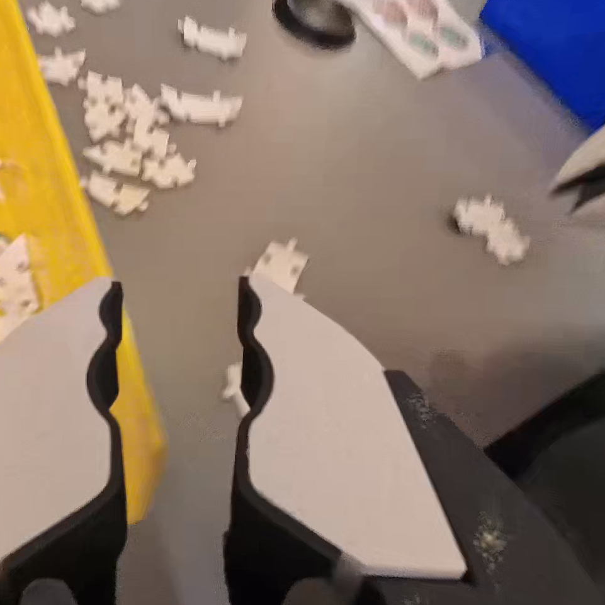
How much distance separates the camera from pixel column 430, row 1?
65.7 cm.
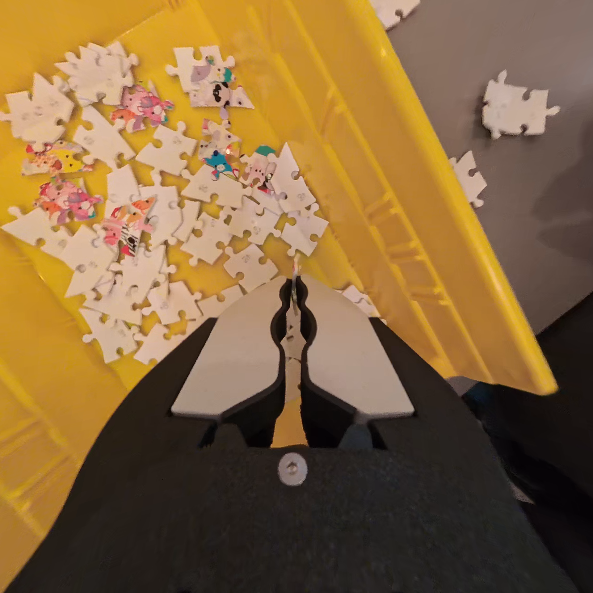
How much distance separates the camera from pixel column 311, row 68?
10.3 cm.
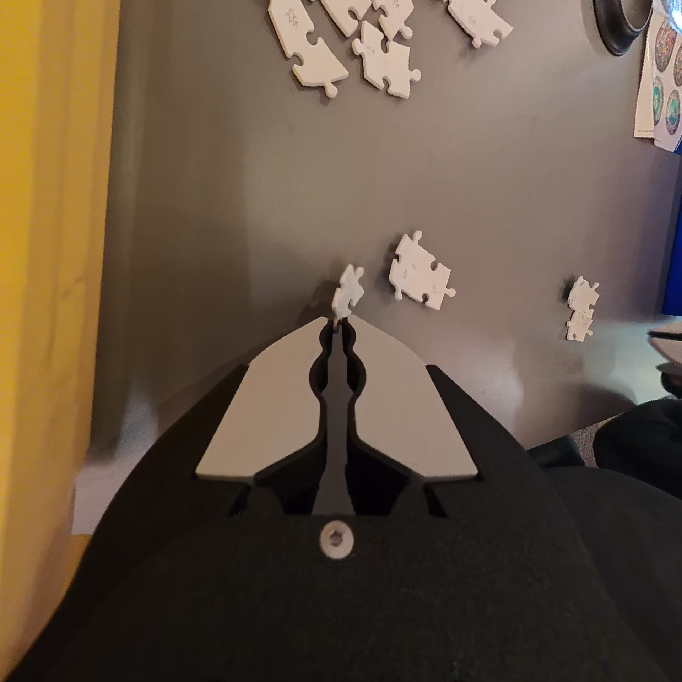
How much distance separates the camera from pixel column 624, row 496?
26.3 cm.
